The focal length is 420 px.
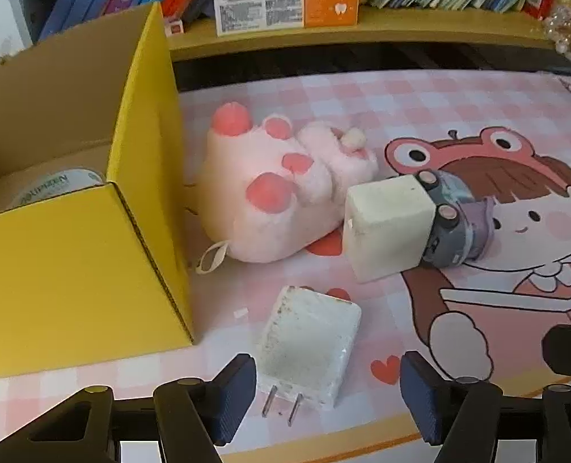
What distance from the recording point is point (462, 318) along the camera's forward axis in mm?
222

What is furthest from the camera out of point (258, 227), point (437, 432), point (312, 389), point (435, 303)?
point (435, 303)

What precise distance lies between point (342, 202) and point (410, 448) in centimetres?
13.5

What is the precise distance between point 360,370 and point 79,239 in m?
0.148

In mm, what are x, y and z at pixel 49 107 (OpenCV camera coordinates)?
(-200, -106, 306)

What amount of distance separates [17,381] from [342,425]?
19.2 cm

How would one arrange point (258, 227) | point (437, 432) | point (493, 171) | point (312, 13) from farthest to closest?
point (312, 13)
point (493, 171)
point (258, 227)
point (437, 432)

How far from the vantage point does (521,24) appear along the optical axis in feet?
1.439

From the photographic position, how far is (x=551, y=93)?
0.393m

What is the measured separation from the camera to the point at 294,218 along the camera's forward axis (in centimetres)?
21.2

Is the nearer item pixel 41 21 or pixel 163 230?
pixel 163 230

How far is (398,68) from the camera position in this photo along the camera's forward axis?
568 millimetres

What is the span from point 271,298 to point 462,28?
386 millimetres

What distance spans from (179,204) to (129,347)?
95 mm

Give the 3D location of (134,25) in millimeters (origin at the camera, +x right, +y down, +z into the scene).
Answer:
(-116, -155, 277)

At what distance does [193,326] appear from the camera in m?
0.226

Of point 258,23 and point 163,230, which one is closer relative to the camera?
point 163,230

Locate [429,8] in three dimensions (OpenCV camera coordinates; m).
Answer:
(0.170, -0.281, 0.450)

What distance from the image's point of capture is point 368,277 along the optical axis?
239 mm

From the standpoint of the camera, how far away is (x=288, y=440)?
7.26 inches

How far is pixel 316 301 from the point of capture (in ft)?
0.673

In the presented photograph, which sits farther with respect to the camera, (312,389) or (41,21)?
(41,21)
